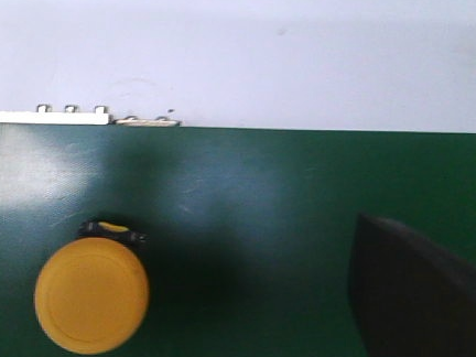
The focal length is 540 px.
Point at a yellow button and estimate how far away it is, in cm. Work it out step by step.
Pixel: (93, 284)
Edge pixels: (91, 238), (91, 354)
Span in pixels = 354 − 238 = 116 px
True span ≈ 3.9 cm
Depth = focal length × true span ÷ span in pixels = 540 × 3.9 ÷ 116 = 18.2 cm
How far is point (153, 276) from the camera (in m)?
0.253
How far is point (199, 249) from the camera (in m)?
0.255
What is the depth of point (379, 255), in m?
0.095
